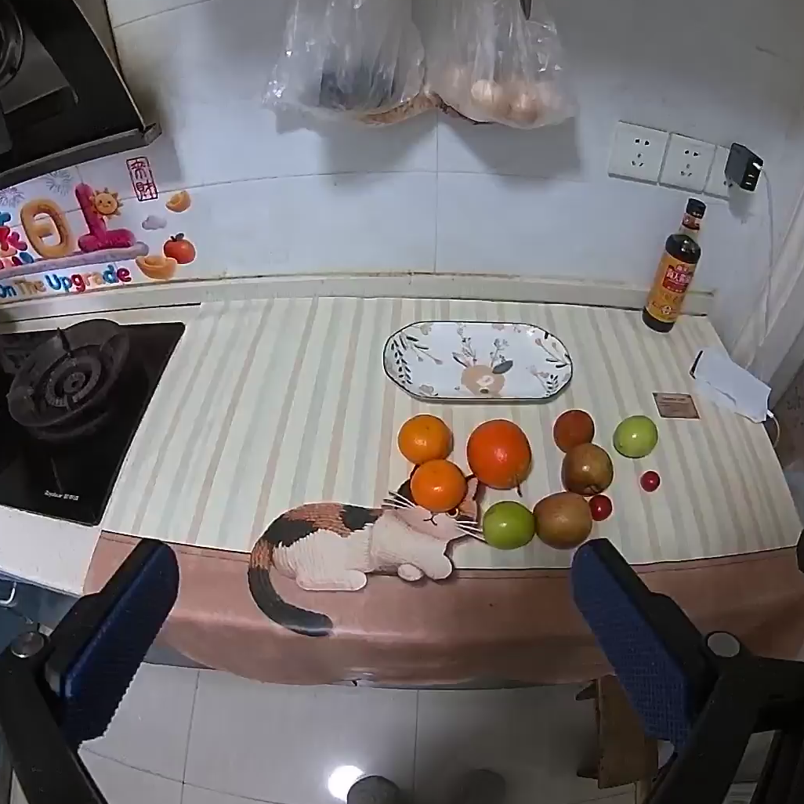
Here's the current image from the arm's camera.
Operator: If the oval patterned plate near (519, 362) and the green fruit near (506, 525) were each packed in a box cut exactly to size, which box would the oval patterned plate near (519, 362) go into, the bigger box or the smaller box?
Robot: the bigger box
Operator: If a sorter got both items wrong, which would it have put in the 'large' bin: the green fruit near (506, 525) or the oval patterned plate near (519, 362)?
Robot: the green fruit
